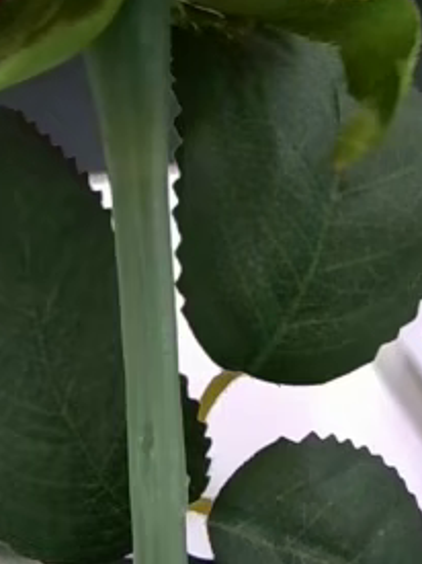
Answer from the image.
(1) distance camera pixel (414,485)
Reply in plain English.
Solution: The distance between the lens and pixel (414,485) is 51.6 centimeters.
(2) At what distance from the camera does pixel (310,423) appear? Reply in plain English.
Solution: Pixel (310,423) appears at a camera distance of 50.7 centimeters.
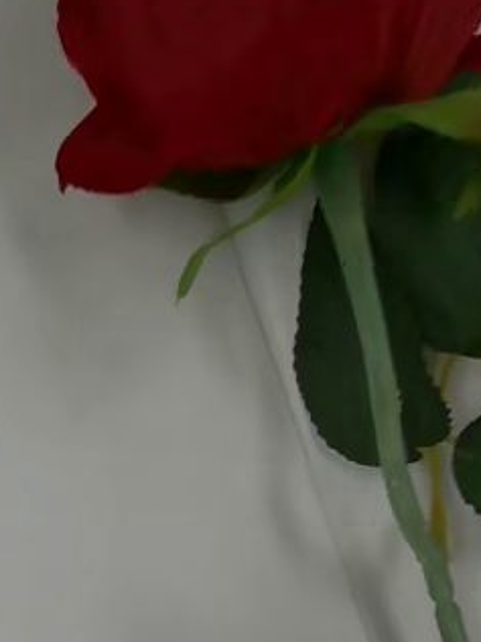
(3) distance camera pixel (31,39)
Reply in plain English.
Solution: The distance between the lens and pixel (31,39) is 15.9 centimeters.
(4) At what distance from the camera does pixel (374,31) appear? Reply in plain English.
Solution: Pixel (374,31) appears at a camera distance of 10.7 centimeters.
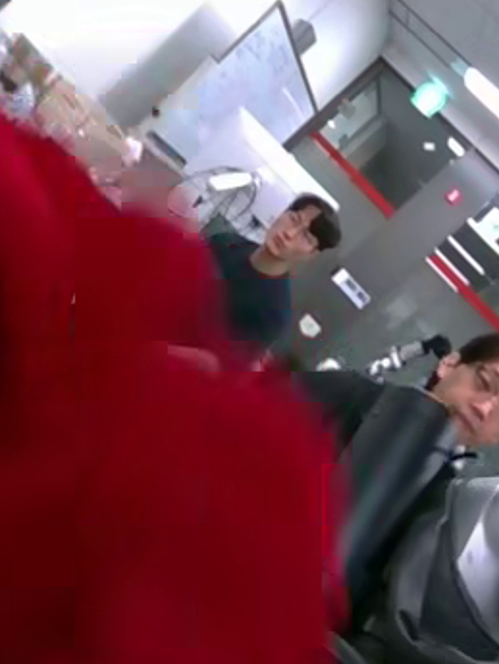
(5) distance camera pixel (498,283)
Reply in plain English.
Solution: The distance between the lens and pixel (498,283) is 511.4 centimeters.
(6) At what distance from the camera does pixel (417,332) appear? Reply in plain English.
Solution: Pixel (417,332) appears at a camera distance of 518.1 centimeters.
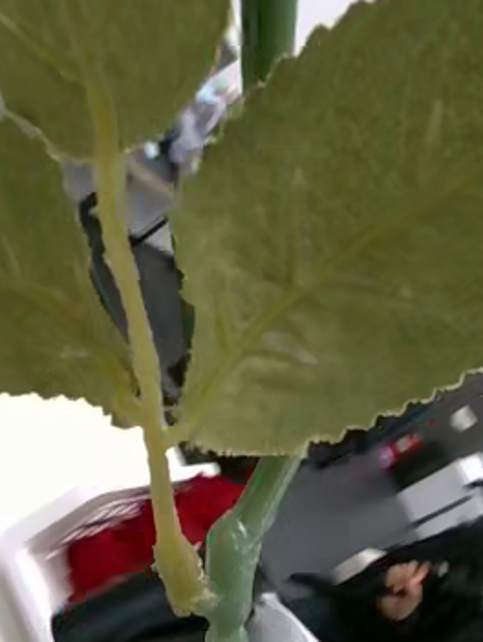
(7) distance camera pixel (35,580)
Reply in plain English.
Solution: The distance between the lens and pixel (35,580) is 57.9 centimeters.
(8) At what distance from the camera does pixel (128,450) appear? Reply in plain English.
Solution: Pixel (128,450) appears at a camera distance of 91.9 centimeters.
